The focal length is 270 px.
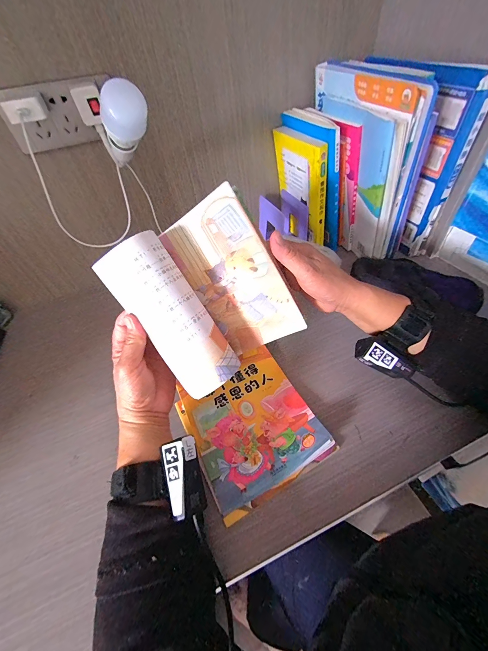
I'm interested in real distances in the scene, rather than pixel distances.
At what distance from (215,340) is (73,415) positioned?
0.27 metres

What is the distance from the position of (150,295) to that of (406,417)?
0.36 meters

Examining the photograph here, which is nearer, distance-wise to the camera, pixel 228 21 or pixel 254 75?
pixel 228 21

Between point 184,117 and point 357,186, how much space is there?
33.1 centimetres

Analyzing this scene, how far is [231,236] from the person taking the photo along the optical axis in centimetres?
31.7

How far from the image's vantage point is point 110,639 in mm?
198

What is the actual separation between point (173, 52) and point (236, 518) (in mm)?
651

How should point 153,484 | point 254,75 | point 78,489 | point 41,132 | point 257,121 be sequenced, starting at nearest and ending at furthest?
point 153,484, point 78,489, point 41,132, point 254,75, point 257,121

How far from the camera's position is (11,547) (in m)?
0.30

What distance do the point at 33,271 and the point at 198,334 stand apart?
1.499 ft

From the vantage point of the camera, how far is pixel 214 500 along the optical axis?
309 mm

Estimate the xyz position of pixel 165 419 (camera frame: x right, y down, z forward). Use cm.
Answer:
(-9.4, 11.1, 31.9)

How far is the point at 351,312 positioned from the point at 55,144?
51.7 cm

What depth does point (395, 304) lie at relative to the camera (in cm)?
32.0

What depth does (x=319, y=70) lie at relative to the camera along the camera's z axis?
18.66 inches

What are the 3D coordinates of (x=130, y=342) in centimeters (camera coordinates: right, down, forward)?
(-12.6, 1.9, 29.7)

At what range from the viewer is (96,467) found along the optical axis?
353 millimetres

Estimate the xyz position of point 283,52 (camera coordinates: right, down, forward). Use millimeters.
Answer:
(70, -480, 470)

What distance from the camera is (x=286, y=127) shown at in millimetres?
511

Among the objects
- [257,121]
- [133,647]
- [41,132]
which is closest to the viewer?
[133,647]

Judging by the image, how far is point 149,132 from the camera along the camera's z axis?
0.47 m

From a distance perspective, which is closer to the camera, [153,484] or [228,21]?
[153,484]

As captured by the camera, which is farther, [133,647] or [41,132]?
[41,132]
